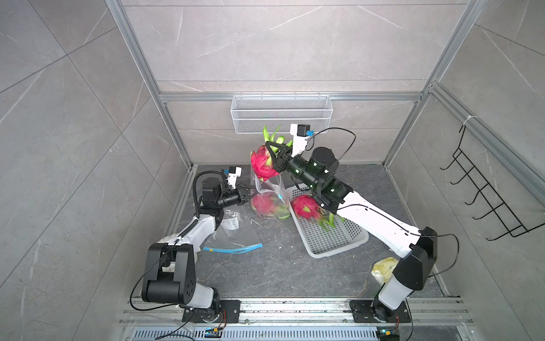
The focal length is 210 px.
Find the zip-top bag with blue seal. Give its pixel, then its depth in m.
(235, 234), 0.943 m
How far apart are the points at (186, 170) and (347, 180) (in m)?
0.963
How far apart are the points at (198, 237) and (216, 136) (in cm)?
71.3
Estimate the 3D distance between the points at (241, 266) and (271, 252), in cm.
13.7
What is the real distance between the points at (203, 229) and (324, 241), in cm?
55.0
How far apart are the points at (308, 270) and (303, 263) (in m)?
0.033
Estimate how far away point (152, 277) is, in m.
0.443
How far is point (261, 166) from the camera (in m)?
0.661
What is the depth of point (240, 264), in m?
0.864
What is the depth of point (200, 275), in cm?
83.7
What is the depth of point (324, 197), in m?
0.542
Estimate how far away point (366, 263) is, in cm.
86.3
